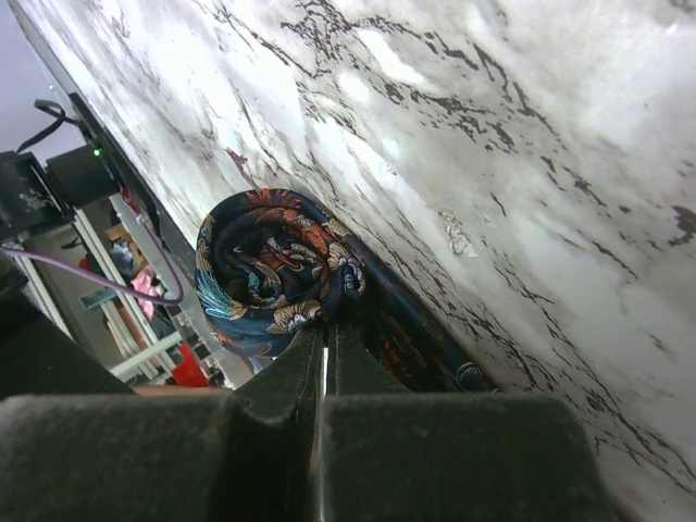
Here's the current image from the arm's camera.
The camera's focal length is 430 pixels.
(1) Please report the distance between the lens and the small coil at (273, 273). I need it in cm. Answer in a sentence.
Solution: The small coil at (273, 273) sits 13.1 centimeters from the camera.
(2) Please report the distance between the lens and pixel (79, 225). I need it in cm. Answer in a sentence.
Solution: Pixel (79, 225) sits 236.5 centimeters from the camera.
(3) Please report the distance between the lens and pixel (629, 389). I need it in cm. Answer in a sentence.
Solution: Pixel (629, 389) sits 7.5 centimeters from the camera.
(4) Please report the distance between the lens and pixel (519, 235). I need it in cm. Answer in a sentence.
Solution: Pixel (519, 235) sits 7.7 centimeters from the camera.
(5) Please report the distance between the lens and pixel (144, 328). I need it in cm. Answer in a sentence.
Solution: Pixel (144, 328) sits 204.8 centimeters from the camera.
(6) Please report the distance between the lens and pixel (595, 191). I need it in cm. Answer in a sentence.
Solution: Pixel (595, 191) sits 6.2 centimeters from the camera.
(7) What is the Euclidean distance between pixel (629, 389) and the small coil at (273, 273)? I need it in cm. Answer in a sentence.
Solution: distance from pixel (629, 389) to the small coil at (273, 273) is roughly 9.4 centimeters
(8) Work out how far pixel (369, 239) is from the camera's viewpoint. I need it in cm. Answer in a sentence.
Solution: Looking through the camera, pixel (369, 239) is about 12.2 centimeters away.
